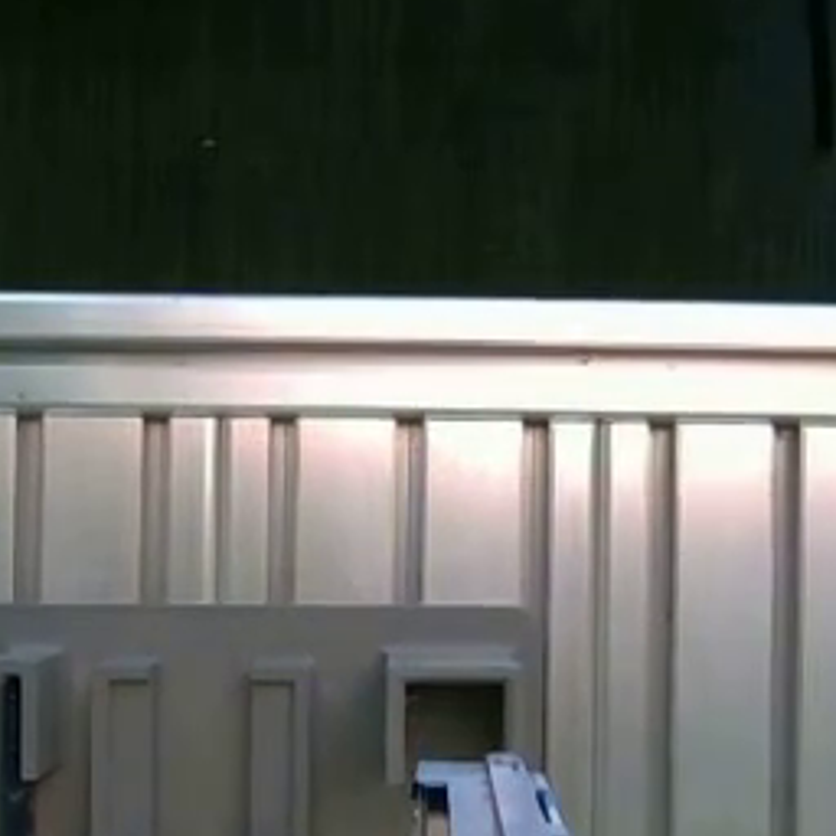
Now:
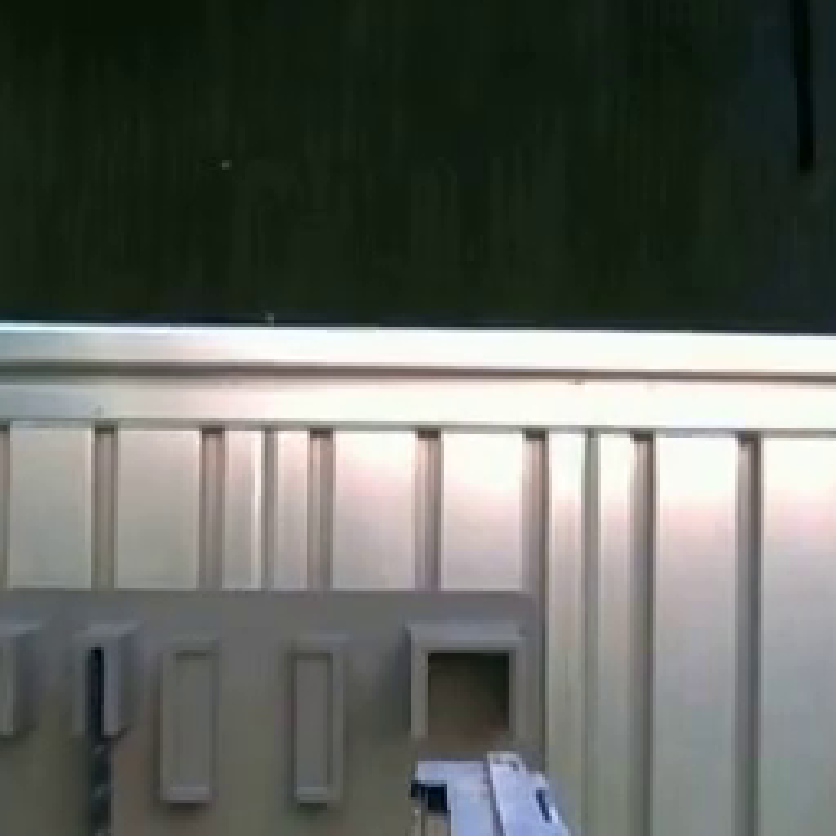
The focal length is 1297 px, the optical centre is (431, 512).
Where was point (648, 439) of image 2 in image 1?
[668, 427]
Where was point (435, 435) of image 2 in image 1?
[418, 423]
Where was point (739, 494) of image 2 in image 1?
[775, 493]
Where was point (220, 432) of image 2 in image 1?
[165, 420]
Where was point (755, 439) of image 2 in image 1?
[795, 427]
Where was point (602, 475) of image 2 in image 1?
[614, 470]
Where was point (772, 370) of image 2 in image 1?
[813, 346]
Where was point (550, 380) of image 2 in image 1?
[553, 358]
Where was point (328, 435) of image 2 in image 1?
[291, 423]
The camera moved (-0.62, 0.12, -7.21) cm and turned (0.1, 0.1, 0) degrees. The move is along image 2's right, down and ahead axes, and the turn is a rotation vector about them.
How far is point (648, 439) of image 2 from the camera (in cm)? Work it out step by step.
In image 1: (668, 427)
Lens distortion: small
Without the rotation = (668, 427) rotated by (-0.1, -0.1, 0) degrees = (666, 429)
Parallax in x = 666 − 648 = 18 px
Pixels from centre = 666 − 431 = 235 px
Depth = (focal length × move right − pixels from centre × move ahead) ÷ parallax = (1297 × (-0.62) − 235 × (-7.21)) ÷ 18 = (-804.14 − (-1694.35)) ÷ 18 = 890.21 ÷ 18 = 49.5 cm
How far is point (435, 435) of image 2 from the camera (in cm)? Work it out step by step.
In image 1: (418, 423)
Lens distortion: small
Without the rotation = (418, 423) rotated by (-0.1, -0.1, 0) degrees = (416, 425)
Parallax in x = 416 − 435 = -19 px
Pixels from centre = 416 − 431 = -15 px
Depth = (focal length × move right − pixels from centre × move ahead) ÷ parallax = (1297 × (-0.62) − (-15) × (-7.21)) ÷ (-19) = (-804.14 − 108.15) ÷ (-19) = -912.29 ÷ (-19) = 48.0 cm
